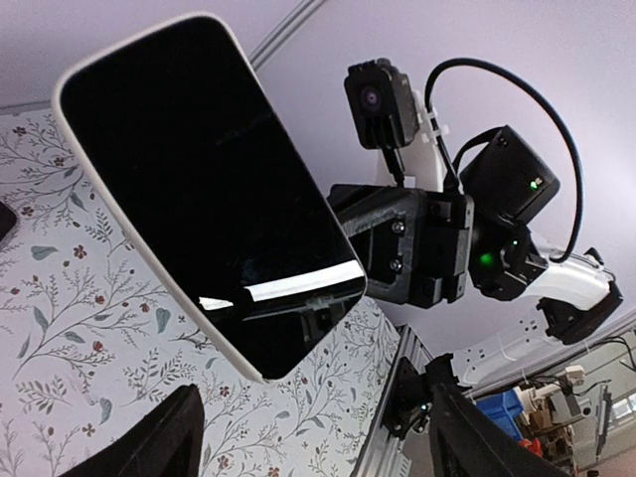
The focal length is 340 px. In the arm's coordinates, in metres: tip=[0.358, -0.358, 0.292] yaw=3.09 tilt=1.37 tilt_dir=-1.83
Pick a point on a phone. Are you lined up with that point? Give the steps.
Phone: at (175, 133)
Spot straight below the gripper: (101, 449)
Gap right in the image ≈ -0.074 m, ignoring height (the point only appears right of the landing spot because of the viewpoint)
Gap up in the image ≈ 0.067 m
Image right, in the arm's axes = (cos(yaw), sin(yaw)) = (cos(3.09), sin(3.09)) = (-0.999, 0.052)
Image up, in the arm's axes = (-sin(yaw), cos(yaw)) = (-0.052, -0.999)
Move = gap right × image right + gap up × image up = -0.074 × (-0.999, 0.052) + 0.067 × (-0.052, -0.999) = (0.070, -0.071) m
New position = tip + move = (0.358, -0.358) + (0.070, -0.071) = (0.428, -0.429) m
Distance to move = √(0.070² + (-0.071)²) = 0.100 m
Lined up (within 0.02 m)? 0.100 ≥ 0.02, so no
